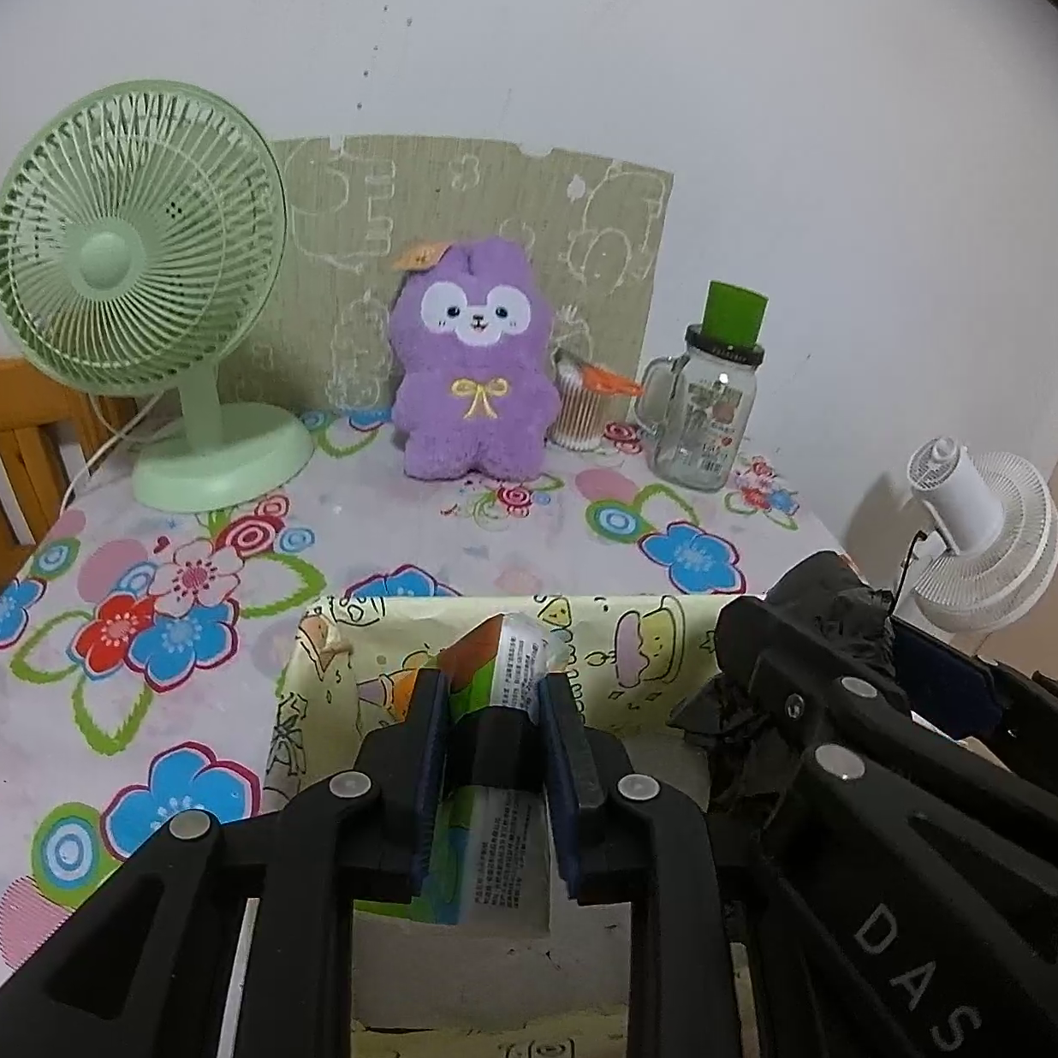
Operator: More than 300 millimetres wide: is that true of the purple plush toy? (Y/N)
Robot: N.
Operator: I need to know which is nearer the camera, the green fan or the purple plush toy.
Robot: Between the green fan and the purple plush toy, the lens is nearest to the green fan.
